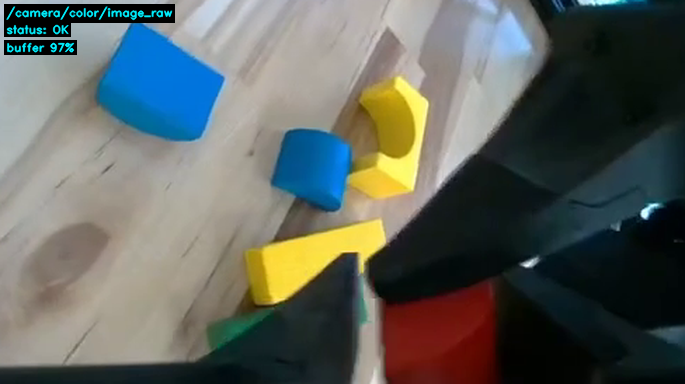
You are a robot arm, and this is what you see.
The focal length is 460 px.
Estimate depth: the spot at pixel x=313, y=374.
About 0.065 m

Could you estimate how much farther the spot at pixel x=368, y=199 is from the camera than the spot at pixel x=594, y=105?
About 0.181 m

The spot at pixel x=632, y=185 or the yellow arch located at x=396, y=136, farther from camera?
The yellow arch located at x=396, y=136

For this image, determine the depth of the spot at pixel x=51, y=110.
About 0.170 m

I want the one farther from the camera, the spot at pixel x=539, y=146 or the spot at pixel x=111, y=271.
The spot at pixel x=111, y=271

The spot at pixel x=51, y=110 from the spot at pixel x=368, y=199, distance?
About 0.153 m

